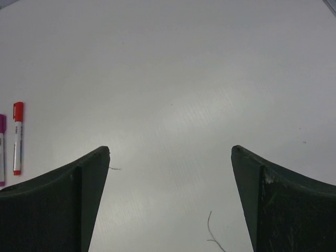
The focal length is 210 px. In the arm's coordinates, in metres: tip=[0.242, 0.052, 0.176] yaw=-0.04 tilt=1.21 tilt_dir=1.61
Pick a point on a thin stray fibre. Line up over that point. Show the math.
Thin stray fibre: pixel (211, 234)
Where the gripper would land: (194, 172)
Error right in the image ~ 0.017 m
Error up in the image ~ -0.083 m
Image right, in the arm's axes = (cos(yaw), sin(yaw)) = (cos(-0.04), sin(-0.04)) = (0.999, -0.040)
Image up, in the arm's axes = (-sin(yaw), cos(yaw)) = (0.040, 0.999)
Move = error right * image right + error up * image up = 0.017 * (0.999, -0.040) + (-0.083) * (0.040, 0.999) = (0.014, -0.084) m
Target = tip + move = (0.242, 0.052) + (0.014, -0.084) = (0.256, -0.032) m
Length of the move = sqrt(0.014**2 + (-0.084)**2) = 0.085 m
Lined up before moving (within 0.02 m)? 0.085 >= 0.02, so no
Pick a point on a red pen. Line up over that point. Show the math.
Red pen: pixel (17, 137)
Where the gripper would land: (194, 172)
Error right in the image ~ -0.325 m
Error up in the image ~ 0.070 m
Image right, in the arm's axes = (cos(yaw), sin(yaw)) = (cos(-0.04), sin(-0.04)) = (0.999, -0.040)
Image up, in the arm's axes = (-sin(yaw), cos(yaw)) = (0.040, 0.999)
Move = error right * image right + error up * image up = -0.325 * (0.999, -0.040) + 0.070 * (0.040, 0.999) = (-0.322, 0.083) m
Target = tip + move = (0.242, 0.052) + (-0.322, 0.083) = (-0.080, 0.135) m
Length of the move = sqrt((-0.322)**2 + 0.083**2) = 0.333 m
Lined up before moving (within 0.02 m)? 0.333 >= 0.02, so no
